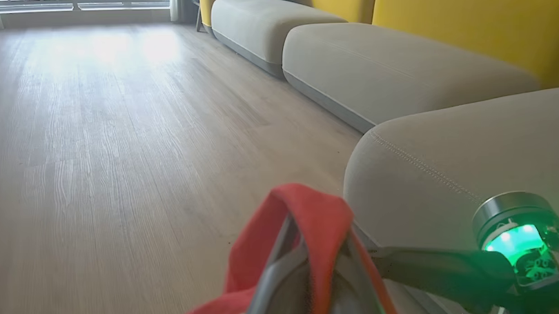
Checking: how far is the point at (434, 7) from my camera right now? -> The camera is 1.62 m from the point at (434, 7).
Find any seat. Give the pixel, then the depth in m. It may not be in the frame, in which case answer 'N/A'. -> (505, 148), 0.58 m
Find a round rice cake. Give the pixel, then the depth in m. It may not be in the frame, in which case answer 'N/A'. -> N/A
